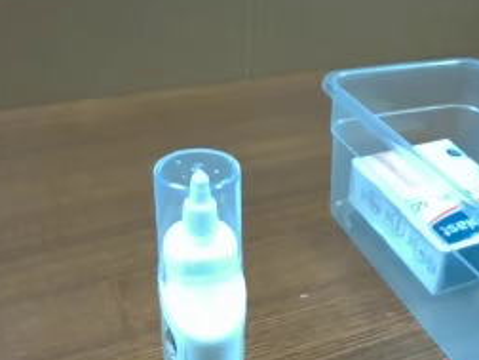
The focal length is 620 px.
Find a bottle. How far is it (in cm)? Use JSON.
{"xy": [202, 290], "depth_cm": 20.7}
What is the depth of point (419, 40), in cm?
71.0
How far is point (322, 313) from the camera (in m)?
0.351
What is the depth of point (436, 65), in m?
0.418
